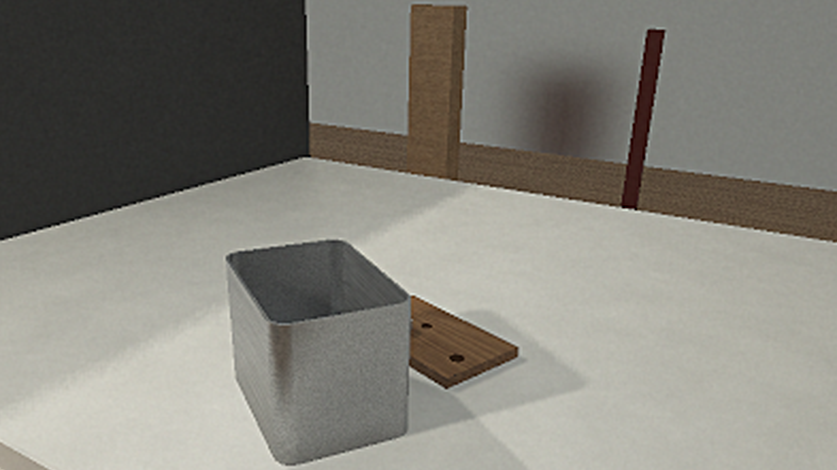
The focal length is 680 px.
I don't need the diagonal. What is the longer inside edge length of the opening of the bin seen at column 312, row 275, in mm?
120
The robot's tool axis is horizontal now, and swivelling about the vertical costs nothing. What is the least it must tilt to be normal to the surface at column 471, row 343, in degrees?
90
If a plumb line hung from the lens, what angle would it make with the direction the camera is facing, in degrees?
71
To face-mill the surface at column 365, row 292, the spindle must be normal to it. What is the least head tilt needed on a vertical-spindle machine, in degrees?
90
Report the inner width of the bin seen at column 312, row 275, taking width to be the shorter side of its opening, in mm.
84
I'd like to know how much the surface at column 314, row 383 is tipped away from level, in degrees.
90
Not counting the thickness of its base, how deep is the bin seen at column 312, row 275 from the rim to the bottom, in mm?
90
